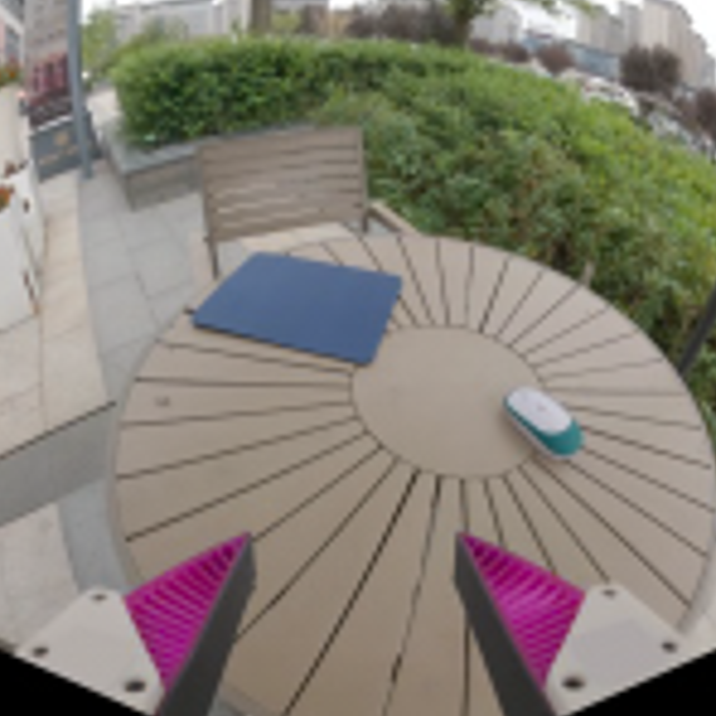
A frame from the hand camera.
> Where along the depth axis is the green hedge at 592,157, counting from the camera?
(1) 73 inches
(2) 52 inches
(1) 73 inches
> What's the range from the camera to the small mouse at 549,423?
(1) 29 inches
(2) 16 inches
(2) 16 inches
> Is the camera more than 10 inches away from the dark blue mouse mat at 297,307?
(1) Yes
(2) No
(1) Yes
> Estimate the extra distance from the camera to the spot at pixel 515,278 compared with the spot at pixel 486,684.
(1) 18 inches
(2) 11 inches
(1) 18 inches
